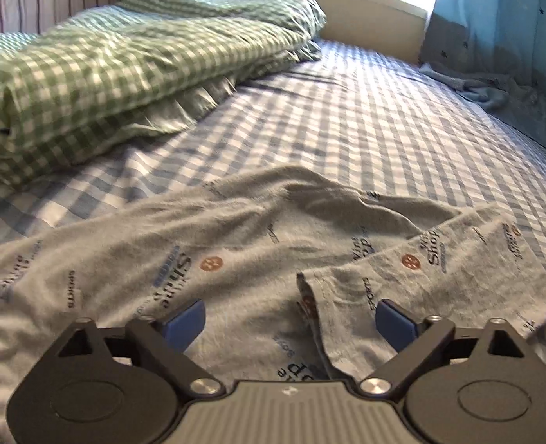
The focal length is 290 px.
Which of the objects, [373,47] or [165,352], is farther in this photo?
[373,47]

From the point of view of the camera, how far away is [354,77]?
643 mm

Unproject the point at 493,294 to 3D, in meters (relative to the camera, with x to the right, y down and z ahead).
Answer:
(0.206, 0.067, 0.208)

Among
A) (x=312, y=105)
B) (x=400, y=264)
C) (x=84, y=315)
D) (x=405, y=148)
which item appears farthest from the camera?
(x=312, y=105)

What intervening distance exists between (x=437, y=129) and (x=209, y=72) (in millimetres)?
440

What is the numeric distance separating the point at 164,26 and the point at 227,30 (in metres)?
0.115

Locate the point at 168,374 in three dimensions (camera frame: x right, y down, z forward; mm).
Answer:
(-27, 37, 62)

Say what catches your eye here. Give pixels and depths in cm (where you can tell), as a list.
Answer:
- blue curtain (523,18)
- folded green checked duvet (111,65): 25.7 cm
- blue checked bed sheet (366,116): 46.9 cm

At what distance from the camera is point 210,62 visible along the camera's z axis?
14.48 inches

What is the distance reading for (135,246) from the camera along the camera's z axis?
19.0 cm

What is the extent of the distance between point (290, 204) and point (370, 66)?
0.789m

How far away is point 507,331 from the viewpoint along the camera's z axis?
0.214 ft

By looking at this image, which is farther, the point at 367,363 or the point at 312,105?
the point at 312,105

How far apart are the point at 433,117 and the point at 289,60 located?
1.117 ft

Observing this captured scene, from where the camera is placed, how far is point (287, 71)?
59.2 centimetres

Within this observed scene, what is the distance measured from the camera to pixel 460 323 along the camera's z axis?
0.182m

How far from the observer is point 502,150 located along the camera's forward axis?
20.22 inches

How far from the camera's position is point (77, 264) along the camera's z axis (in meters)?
0.167
